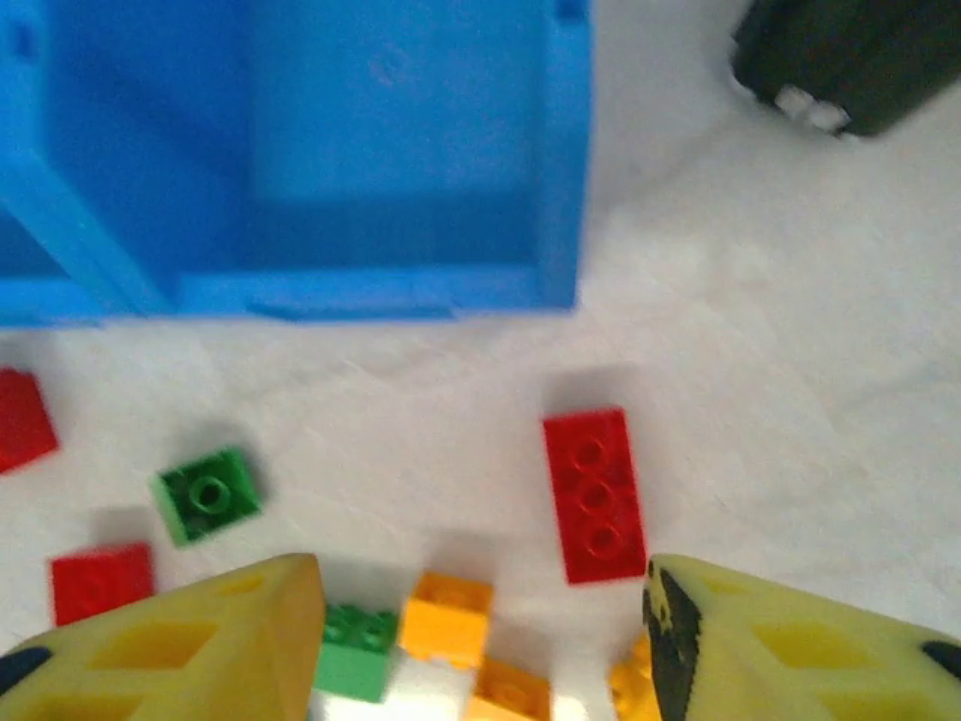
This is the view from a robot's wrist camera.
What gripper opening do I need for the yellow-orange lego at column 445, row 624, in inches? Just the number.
1.2
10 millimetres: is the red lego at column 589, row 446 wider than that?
yep
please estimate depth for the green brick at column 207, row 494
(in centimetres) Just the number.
24.2
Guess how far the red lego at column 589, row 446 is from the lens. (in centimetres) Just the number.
22.3
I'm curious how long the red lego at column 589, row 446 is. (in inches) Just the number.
2.5
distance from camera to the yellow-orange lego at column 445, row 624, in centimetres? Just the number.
21.6
